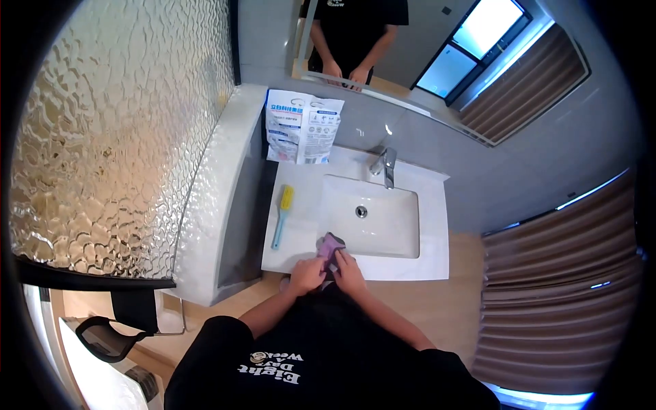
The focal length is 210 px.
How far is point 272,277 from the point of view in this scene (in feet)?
4.572

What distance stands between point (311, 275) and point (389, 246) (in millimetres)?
403

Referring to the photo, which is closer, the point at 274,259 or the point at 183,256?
the point at 183,256

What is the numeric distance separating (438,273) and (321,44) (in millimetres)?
1215

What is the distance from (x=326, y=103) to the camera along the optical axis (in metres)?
0.595

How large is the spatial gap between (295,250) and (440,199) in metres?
0.707

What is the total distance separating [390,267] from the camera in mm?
810

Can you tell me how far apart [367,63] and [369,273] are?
3.314 feet

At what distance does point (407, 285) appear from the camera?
5.049 ft

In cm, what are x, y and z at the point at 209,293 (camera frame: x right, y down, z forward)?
(-24.0, 17.4, 34.1)

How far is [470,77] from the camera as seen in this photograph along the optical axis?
6.161 feet

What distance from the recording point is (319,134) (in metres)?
0.658

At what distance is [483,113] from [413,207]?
6.970ft

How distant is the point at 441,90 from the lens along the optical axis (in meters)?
2.393

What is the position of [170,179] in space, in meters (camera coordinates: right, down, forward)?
(-0.291, -0.048, 0.300)

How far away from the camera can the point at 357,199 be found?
957 millimetres

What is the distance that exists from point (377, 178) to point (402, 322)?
59.7cm

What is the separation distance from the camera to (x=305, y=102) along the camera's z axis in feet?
1.910

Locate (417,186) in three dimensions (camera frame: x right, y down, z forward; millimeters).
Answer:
(404, -92, 920)
